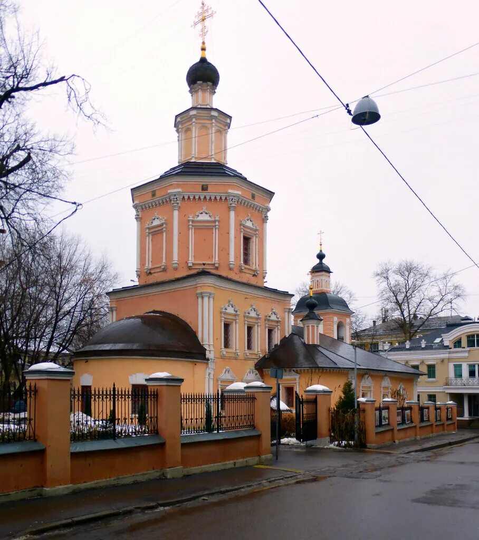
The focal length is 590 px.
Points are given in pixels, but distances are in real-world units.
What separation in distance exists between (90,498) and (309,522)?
3842mm

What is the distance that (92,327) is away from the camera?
33.3 metres

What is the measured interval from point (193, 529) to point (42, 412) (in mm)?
3556

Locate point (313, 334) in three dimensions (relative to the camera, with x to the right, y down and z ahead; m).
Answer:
(3.95, 3.42, 31.50)

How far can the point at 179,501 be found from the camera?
33.1 feet

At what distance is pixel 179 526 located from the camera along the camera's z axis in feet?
27.5

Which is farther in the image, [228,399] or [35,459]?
[228,399]

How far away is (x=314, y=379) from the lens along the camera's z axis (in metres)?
27.1

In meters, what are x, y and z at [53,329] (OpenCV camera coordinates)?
(-9.17, 2.94, 29.05)

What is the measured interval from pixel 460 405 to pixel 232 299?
25334 millimetres

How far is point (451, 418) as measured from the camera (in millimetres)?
30812

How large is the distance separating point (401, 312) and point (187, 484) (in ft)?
139

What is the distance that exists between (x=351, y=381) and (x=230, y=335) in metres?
6.43

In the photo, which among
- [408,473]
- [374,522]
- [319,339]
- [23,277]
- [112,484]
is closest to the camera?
[374,522]

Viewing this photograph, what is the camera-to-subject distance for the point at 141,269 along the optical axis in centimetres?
2867

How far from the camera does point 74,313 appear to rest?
32156 millimetres

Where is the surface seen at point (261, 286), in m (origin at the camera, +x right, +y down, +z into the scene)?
(1.06, 0.78, 28.59)

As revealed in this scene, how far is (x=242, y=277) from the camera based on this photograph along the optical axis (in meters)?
27.9

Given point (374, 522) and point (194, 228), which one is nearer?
point (374, 522)

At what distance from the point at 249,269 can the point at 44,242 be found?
15.7 metres

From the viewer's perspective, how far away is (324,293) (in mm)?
44531

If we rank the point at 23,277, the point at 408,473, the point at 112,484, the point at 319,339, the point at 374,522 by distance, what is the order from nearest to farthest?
the point at 374,522 < the point at 112,484 < the point at 408,473 < the point at 23,277 < the point at 319,339

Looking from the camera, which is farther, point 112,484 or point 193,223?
point 193,223
